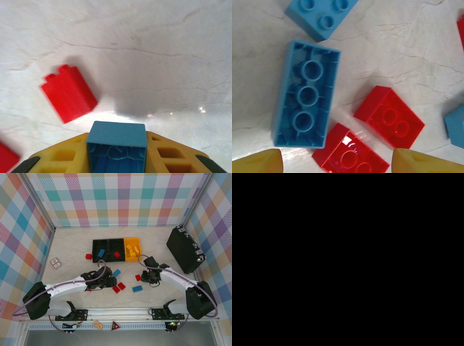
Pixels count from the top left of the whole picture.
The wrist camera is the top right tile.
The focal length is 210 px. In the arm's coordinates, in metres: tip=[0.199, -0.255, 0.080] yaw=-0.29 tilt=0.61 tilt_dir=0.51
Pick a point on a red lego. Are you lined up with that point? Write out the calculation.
Red lego: pixel (350, 160)
Spot straight below the gripper: (307, 135)
Error right in the picture ≈ 0.032 m
Error up in the picture ≈ -0.022 m
Picture right, in the arm's axes = (cos(yaw), sin(yaw)) = (cos(-0.29), sin(-0.29)) = (0.958, -0.286)
Picture up, in the arm's axes = (-sin(yaw), cos(yaw)) = (0.286, 0.958)
Move = error right · picture right + error up · picture up = 0.032 · (0.958, -0.286) + (-0.022) · (0.286, 0.958) = (0.024, -0.030) m
Goal = tip + move = (0.199, -0.255) + (0.024, -0.030) = (0.223, -0.285) m
Length of the move = √(0.024² + (-0.030)²) = 0.038 m
Lined up (within 0.02 m)? 0.038 ≥ 0.02, so no
